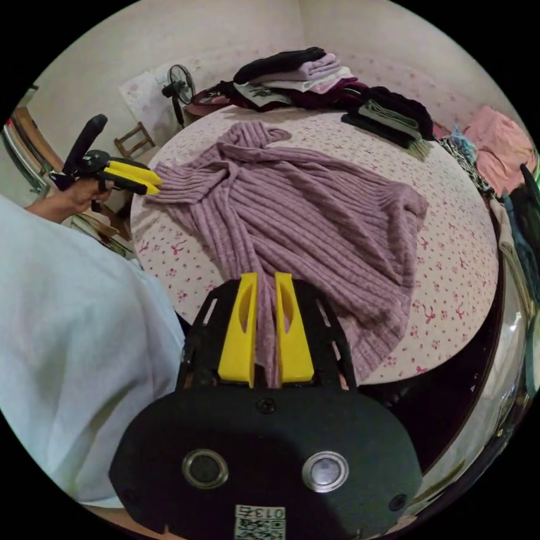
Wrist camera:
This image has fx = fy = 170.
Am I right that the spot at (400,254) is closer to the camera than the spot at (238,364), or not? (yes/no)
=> No
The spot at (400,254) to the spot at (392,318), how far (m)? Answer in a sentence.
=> Going straight from the spot at (400,254) to the spot at (392,318) covers 0.108 m.
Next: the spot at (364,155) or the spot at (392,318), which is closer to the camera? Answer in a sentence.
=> Depth-wise, of the spot at (364,155) and the spot at (392,318), the nearer is the spot at (392,318).
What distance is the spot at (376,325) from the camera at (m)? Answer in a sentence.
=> The estimated depth of the spot at (376,325) from the camera is 0.191 m.
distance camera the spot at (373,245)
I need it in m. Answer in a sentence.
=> The range from the camera to the spot at (373,245) is 0.227 m.
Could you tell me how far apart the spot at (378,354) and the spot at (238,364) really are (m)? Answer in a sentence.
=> The straight-line distance between the spot at (378,354) and the spot at (238,364) is 0.206 m.
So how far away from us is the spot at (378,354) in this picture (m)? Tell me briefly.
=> The depth of the spot at (378,354) is 0.177 m.
